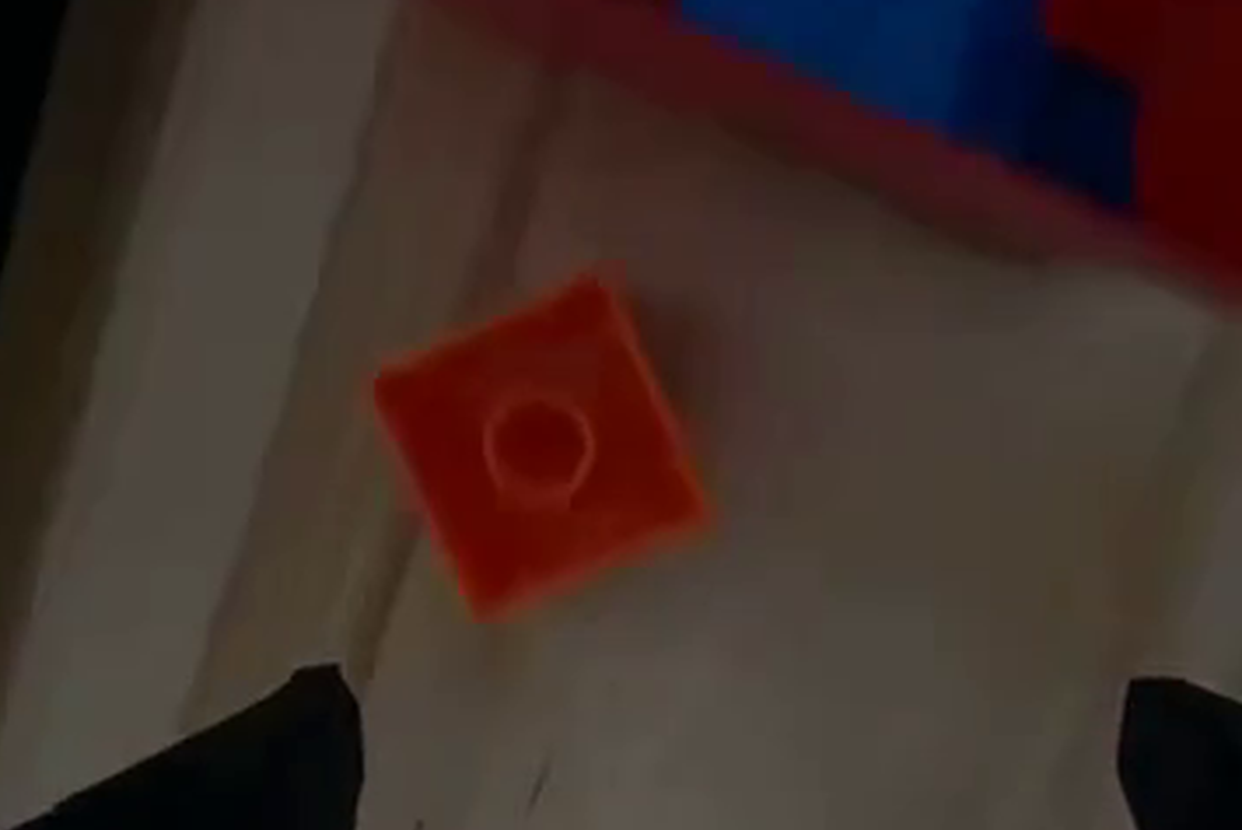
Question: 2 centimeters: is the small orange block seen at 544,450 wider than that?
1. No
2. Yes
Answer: 2

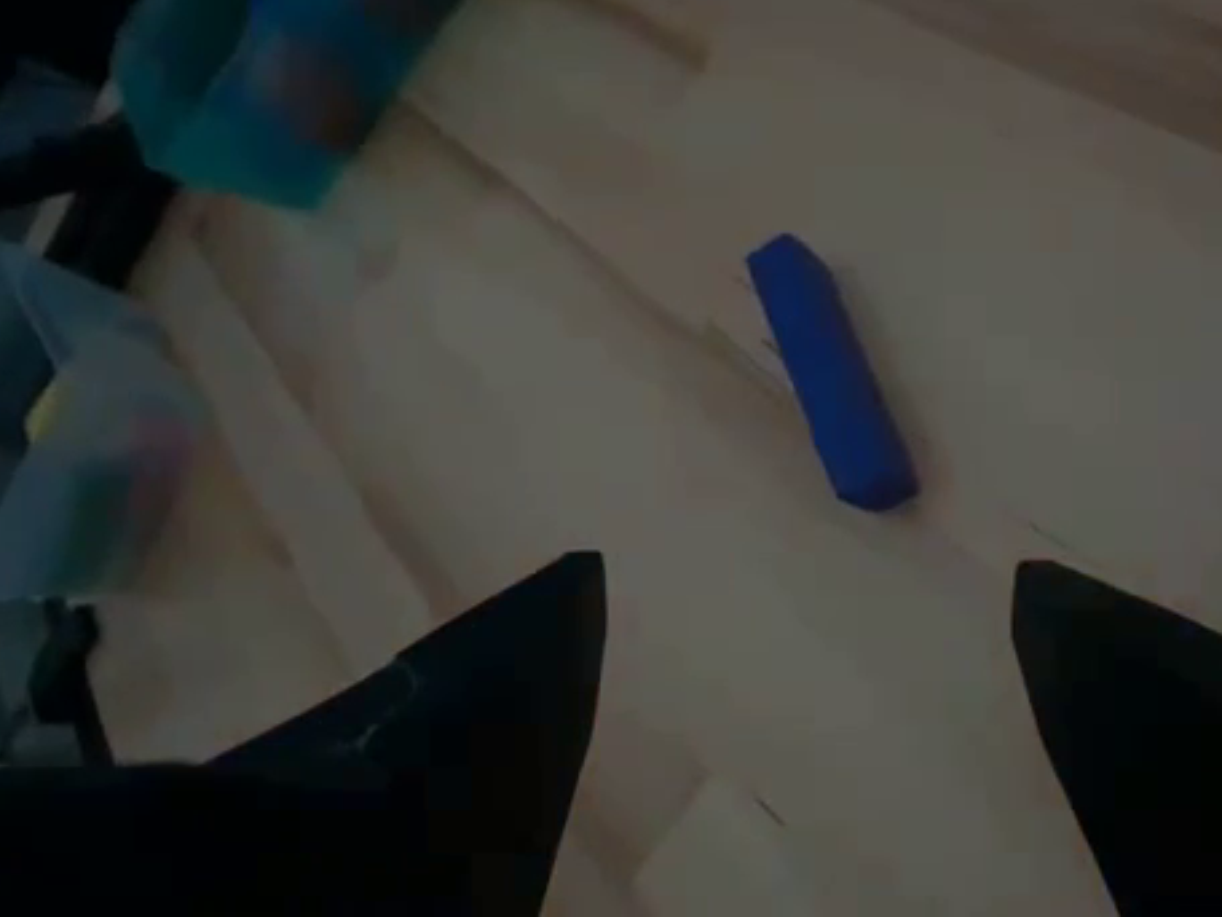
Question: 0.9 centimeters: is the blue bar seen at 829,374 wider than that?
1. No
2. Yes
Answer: 2

